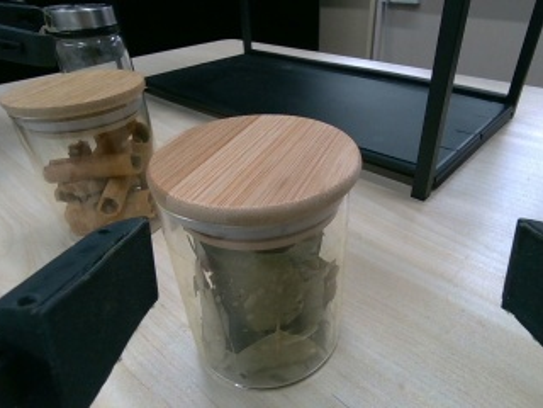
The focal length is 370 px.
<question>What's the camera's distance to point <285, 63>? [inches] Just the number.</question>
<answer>21.4</answer>
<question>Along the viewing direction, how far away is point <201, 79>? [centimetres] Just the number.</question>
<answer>49.2</answer>
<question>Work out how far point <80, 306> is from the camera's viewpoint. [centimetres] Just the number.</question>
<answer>6.5</answer>
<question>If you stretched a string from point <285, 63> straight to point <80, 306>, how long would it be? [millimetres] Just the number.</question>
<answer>531</answer>
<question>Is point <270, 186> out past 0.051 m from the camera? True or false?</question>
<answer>True.</answer>
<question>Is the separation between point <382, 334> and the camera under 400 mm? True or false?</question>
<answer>True.</answer>
